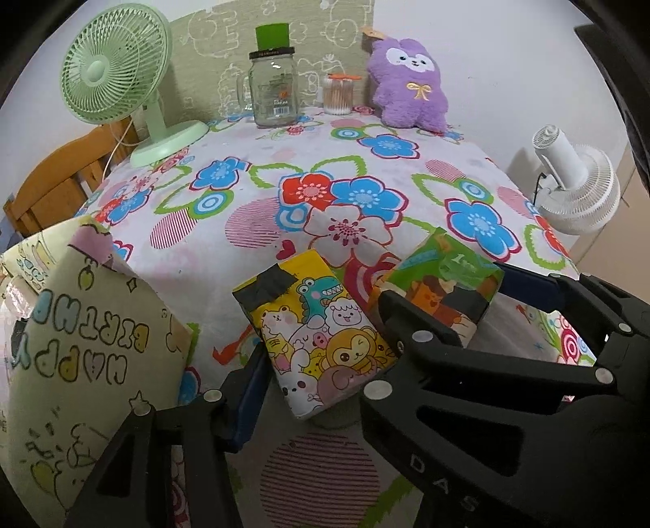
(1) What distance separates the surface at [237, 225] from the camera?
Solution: 19.4 centimeters.
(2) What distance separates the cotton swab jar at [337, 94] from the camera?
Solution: 35.1 centimeters.
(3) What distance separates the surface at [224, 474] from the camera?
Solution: 4.5 centimeters.
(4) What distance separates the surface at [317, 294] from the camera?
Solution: 11.6 centimeters.
